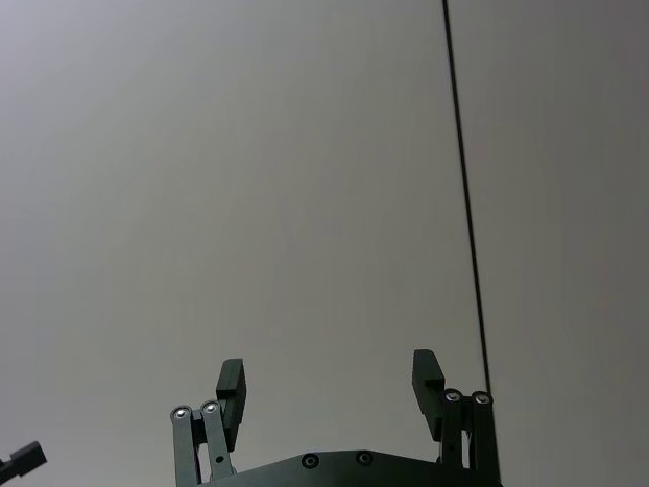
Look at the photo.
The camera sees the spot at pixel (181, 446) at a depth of 13.3cm.
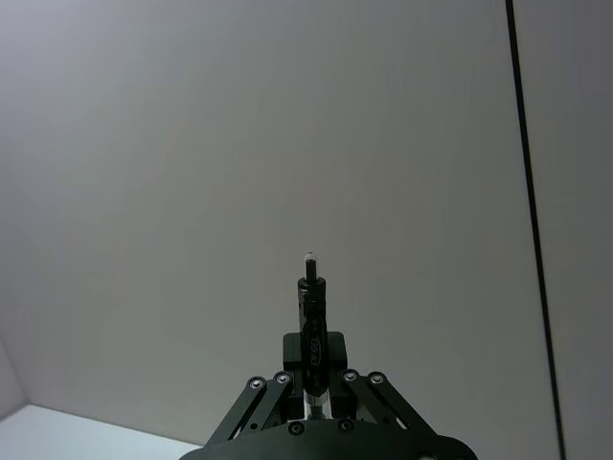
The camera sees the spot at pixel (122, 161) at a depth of 48.0cm.
